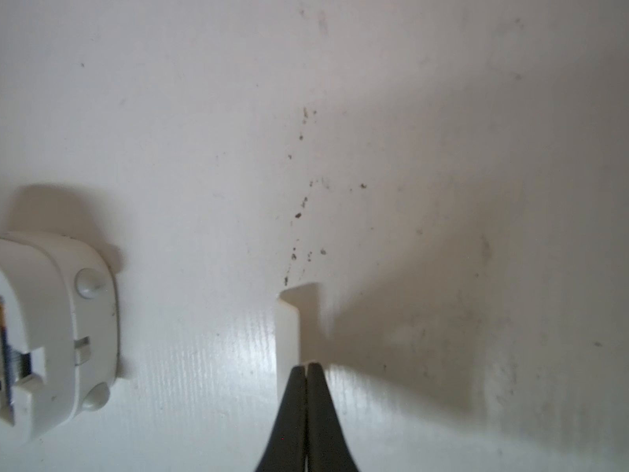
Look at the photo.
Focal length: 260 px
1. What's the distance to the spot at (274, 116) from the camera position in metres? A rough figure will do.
0.10 m
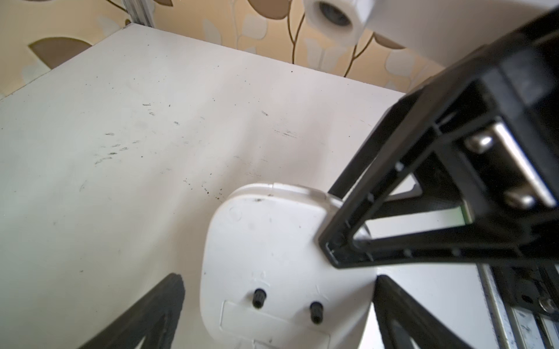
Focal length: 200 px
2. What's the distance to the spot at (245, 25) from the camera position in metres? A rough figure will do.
0.46 m
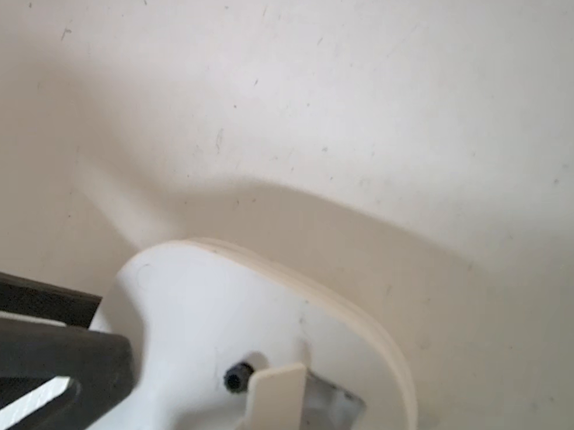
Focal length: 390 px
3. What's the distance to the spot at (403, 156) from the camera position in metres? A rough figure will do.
0.13 m
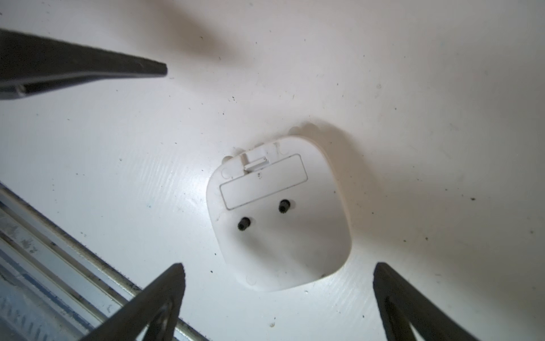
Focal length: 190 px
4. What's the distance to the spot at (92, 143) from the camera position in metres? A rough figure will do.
0.19 m
